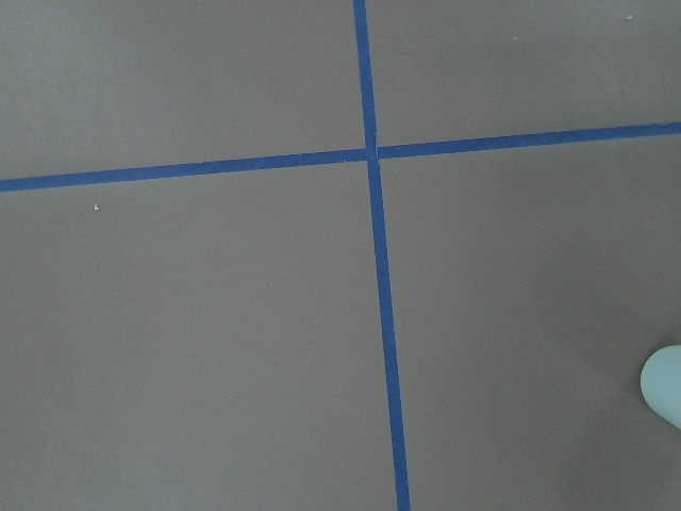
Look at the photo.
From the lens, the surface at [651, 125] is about 0.39 metres away.
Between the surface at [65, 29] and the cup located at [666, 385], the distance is 0.54 metres.
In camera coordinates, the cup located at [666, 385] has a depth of 0.35 metres.
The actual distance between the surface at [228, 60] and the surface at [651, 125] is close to 0.34 metres.
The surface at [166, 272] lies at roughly 0.40 metres from the camera.
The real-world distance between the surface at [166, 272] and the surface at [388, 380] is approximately 0.20 metres.
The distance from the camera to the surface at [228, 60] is 0.40 metres.
